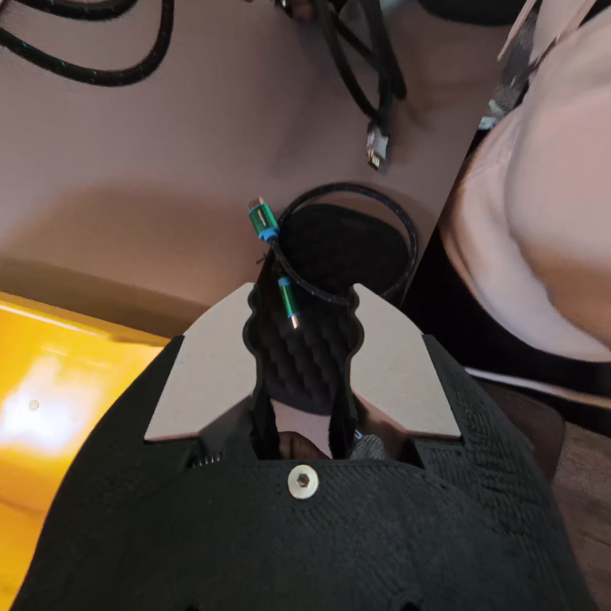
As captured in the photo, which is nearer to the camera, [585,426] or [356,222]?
[356,222]

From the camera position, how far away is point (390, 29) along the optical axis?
0.860ft

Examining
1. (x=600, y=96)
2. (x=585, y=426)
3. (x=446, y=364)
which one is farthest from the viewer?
(x=585, y=426)

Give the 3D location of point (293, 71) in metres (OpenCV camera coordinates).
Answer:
(-0.013, -0.241, 0.264)

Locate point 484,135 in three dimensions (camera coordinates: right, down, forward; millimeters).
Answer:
(186, -176, 265)

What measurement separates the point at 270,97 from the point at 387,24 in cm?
14.1

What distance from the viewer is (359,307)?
0.349 ft

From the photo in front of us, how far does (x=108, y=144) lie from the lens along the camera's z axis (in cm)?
26.8

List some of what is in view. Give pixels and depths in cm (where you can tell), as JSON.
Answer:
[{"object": "looped black cable", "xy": [414, 240]}, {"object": "brown table", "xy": [198, 165], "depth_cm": 26.1}, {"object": "grey HDMI plug", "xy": [376, 145], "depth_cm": 23.2}]

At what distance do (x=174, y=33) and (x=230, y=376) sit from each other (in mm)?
390

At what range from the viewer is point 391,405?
68 millimetres

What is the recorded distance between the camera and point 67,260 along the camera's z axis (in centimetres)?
25.9

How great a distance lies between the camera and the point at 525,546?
1.74 inches

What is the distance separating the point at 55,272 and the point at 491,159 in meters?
0.43

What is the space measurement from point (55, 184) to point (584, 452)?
1435 mm

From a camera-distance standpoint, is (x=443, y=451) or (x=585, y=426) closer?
(x=443, y=451)

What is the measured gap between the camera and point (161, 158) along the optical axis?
26.4 cm

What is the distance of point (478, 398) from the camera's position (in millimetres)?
69
